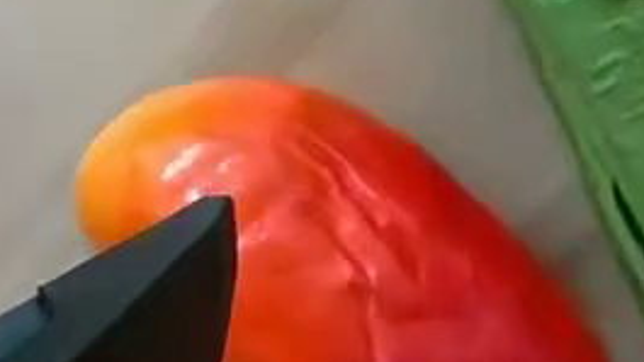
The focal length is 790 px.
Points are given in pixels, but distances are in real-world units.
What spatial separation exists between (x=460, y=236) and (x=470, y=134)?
0.140 ft

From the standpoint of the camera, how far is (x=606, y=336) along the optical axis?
19.2cm

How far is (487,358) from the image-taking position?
14.8 centimetres

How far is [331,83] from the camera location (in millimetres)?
193

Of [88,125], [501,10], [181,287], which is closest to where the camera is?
[181,287]

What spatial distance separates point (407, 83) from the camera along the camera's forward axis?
0.619 feet

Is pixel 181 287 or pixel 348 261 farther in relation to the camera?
pixel 348 261

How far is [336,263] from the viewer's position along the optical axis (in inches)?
5.90

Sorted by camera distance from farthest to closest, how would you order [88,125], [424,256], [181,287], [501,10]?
[88,125] → [501,10] → [424,256] → [181,287]

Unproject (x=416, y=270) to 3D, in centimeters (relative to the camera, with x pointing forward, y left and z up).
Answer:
(14.9, -1.8, -1.7)

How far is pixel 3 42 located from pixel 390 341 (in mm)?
132

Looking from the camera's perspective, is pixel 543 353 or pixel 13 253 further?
pixel 13 253

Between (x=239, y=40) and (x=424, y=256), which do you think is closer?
(x=424, y=256)

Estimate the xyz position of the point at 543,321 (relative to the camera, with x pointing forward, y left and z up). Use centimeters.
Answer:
(15.2, -4.3, -2.7)

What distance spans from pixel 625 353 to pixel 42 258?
0.15 m

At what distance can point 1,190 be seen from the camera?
0.22 metres

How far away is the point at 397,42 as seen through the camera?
18.7cm

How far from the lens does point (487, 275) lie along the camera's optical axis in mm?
151

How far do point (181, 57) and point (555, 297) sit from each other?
0.11 metres

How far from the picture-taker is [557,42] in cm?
15.2

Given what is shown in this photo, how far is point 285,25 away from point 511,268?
0.08 metres

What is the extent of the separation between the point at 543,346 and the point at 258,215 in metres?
0.06

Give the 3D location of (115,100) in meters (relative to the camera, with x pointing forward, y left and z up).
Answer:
(0.207, 0.053, 0.021)
